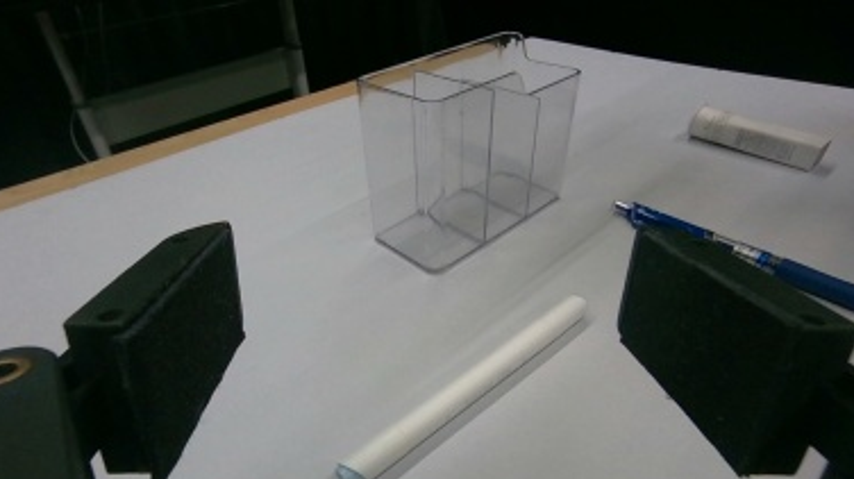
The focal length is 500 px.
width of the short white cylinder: 1.0 inches
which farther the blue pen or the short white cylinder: the short white cylinder
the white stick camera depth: 8.3 inches
